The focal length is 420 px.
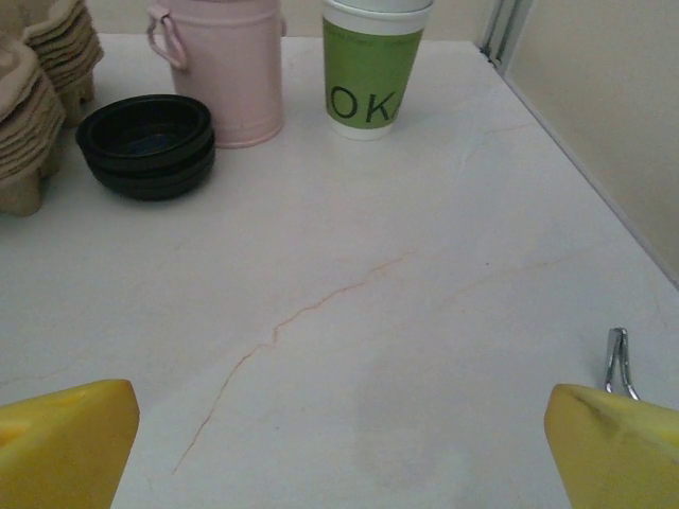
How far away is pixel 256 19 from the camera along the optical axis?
28.8 cm

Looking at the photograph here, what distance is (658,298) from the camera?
27.6cm

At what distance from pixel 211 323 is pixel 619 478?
0.20 m

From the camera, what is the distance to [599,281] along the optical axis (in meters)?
0.28

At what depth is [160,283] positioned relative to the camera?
254 millimetres

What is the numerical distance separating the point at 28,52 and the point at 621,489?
35.5cm

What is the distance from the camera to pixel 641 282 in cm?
28.4

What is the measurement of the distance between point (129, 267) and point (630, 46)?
18.65 inches

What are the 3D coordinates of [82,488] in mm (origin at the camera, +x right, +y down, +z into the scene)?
(-47, 43, 76)

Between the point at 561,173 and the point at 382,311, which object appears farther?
the point at 561,173

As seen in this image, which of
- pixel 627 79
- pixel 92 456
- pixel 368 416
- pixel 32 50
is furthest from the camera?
pixel 627 79

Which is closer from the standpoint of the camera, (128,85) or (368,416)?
(368,416)

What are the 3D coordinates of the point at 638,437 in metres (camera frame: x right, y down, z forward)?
(0.050, 0.030, 0.068)

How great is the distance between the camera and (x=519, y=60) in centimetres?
55.2

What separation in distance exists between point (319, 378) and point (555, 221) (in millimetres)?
223

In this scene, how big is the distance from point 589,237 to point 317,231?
0.20 metres

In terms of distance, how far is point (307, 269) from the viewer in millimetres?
269

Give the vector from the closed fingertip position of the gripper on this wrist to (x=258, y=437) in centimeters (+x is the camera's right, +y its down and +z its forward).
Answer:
(-3.9, 5.4, 10.4)

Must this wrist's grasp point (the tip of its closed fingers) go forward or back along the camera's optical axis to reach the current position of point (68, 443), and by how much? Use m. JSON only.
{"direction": "back", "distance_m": 0.022}

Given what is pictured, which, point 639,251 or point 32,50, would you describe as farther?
point 639,251

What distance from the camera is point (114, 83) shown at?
1.340 feet

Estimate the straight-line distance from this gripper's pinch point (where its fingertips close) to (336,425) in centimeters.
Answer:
12.2

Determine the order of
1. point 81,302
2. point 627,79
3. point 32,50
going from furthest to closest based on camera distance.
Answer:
point 627,79 → point 32,50 → point 81,302

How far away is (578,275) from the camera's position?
11.21 inches

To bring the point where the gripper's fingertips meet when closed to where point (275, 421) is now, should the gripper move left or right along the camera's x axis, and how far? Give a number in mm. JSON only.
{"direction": "left", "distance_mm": 32}

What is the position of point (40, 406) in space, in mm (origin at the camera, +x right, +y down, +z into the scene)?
(-55, 28, 77)

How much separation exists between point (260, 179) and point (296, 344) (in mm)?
147
